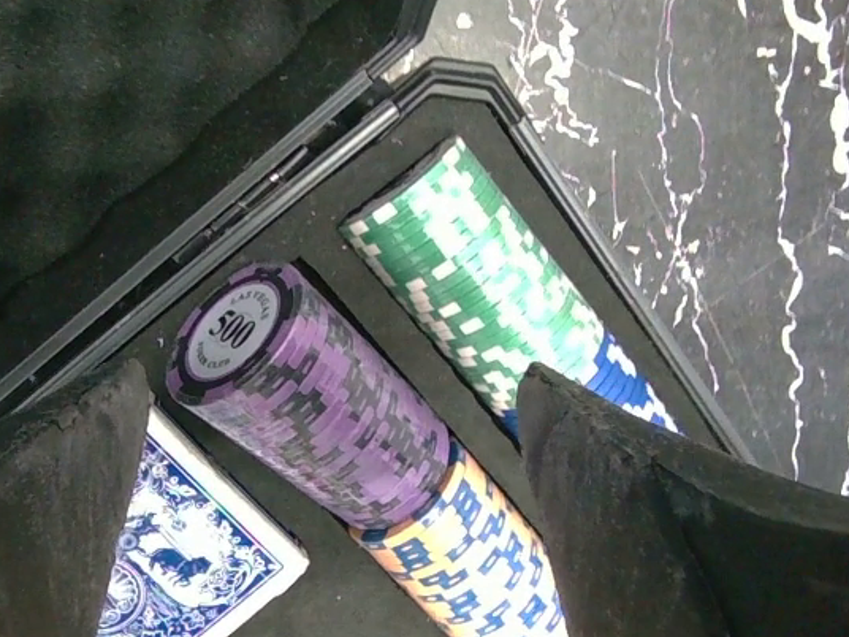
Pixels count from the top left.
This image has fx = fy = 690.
The arm's lateral step to align the jaws with the blue-backed card deck is 3 cm left.
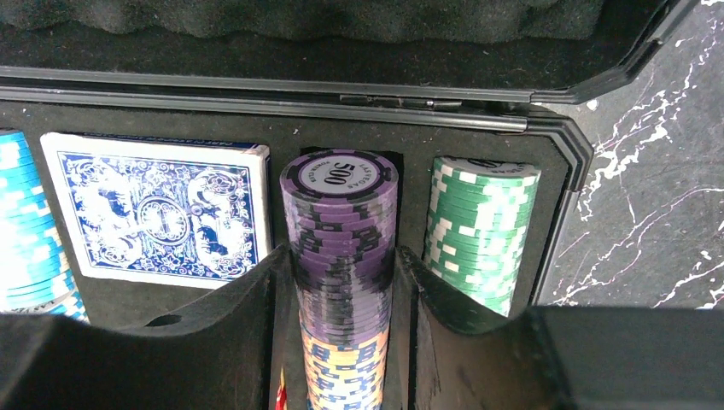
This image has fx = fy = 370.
The arm's lateral step to align the jaws with the blue-backed card deck is 7 cm left.
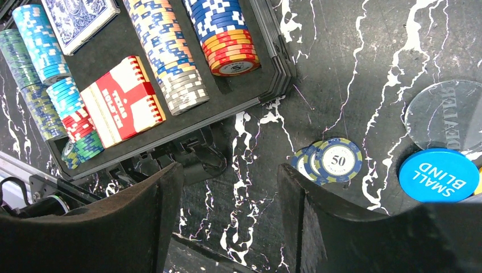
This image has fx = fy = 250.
The arm's lateral step to align the jaws with the blue-backed card deck is 15 cm left.
